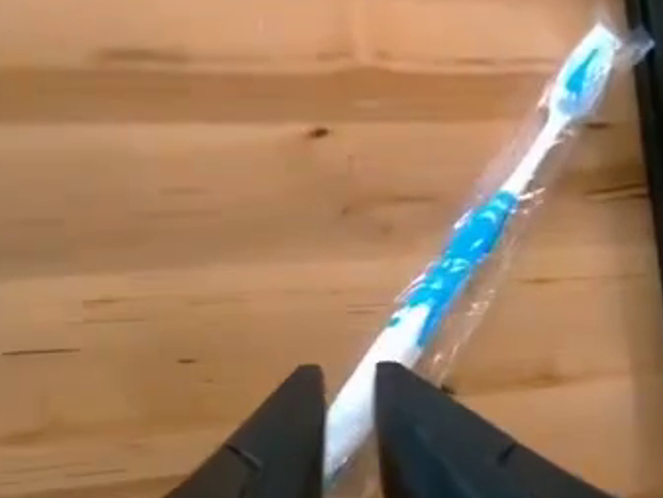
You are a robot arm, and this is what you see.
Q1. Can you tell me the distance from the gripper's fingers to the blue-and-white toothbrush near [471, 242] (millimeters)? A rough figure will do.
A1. 118 millimeters.

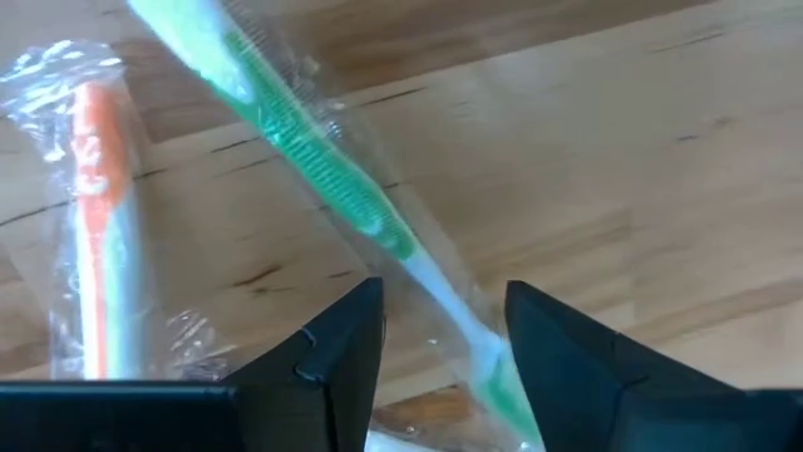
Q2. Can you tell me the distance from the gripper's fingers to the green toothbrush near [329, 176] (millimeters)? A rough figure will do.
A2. 45 millimeters.

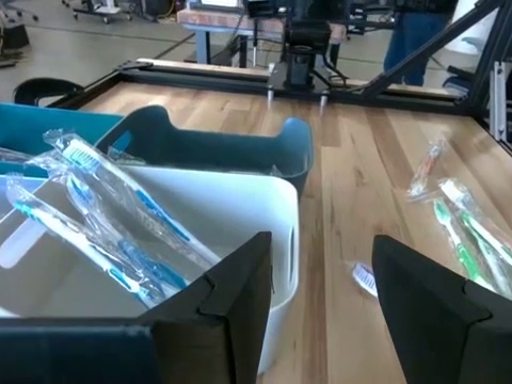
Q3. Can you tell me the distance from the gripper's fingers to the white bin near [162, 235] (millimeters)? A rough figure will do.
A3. 210 millimeters.

